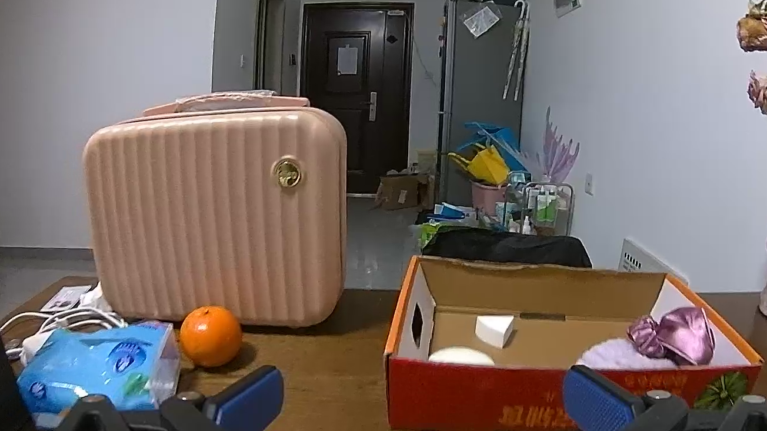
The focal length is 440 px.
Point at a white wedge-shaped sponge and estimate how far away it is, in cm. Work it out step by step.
Location: (495, 330)
Edges: (475, 331), (512, 331)
Span in pixels = 512 - 475 = 37 px
Actual span ≈ 4.1 cm
Depth = focal length * actual span / span in pixels = 440 * 4.1 / 37 = 48.8 cm
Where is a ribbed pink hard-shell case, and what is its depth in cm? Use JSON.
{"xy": [219, 215], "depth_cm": 40.8}
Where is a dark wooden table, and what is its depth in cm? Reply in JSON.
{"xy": [333, 386], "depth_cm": 38.4}
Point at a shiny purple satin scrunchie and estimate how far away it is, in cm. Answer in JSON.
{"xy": [677, 336], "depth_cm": 34.6}
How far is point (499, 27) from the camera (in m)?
2.670
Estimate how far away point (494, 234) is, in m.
1.287
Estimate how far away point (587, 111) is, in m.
1.841
